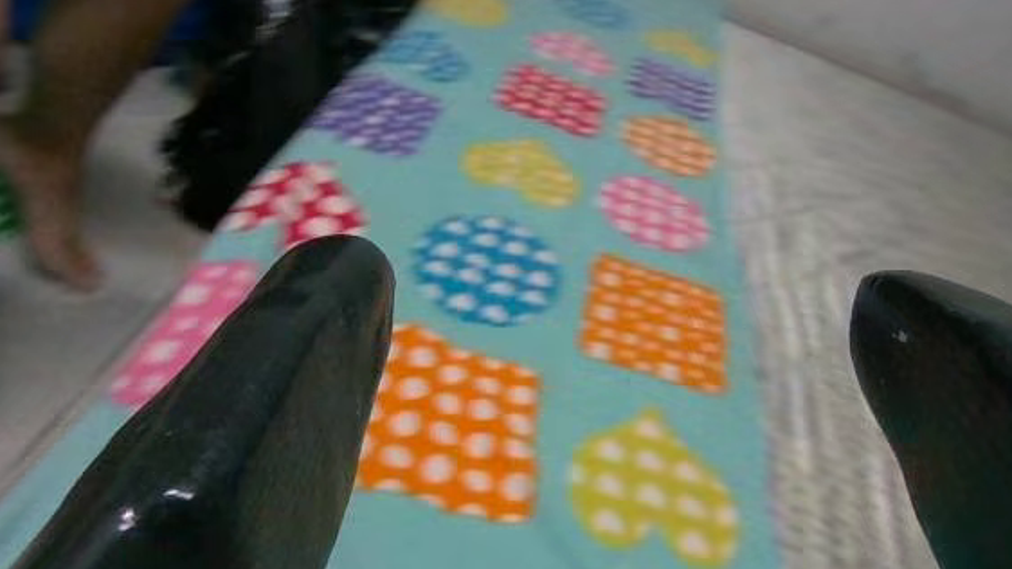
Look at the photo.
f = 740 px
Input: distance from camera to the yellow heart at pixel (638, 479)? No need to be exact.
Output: 52 centimetres
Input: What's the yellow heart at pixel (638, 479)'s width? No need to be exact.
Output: 12 centimetres
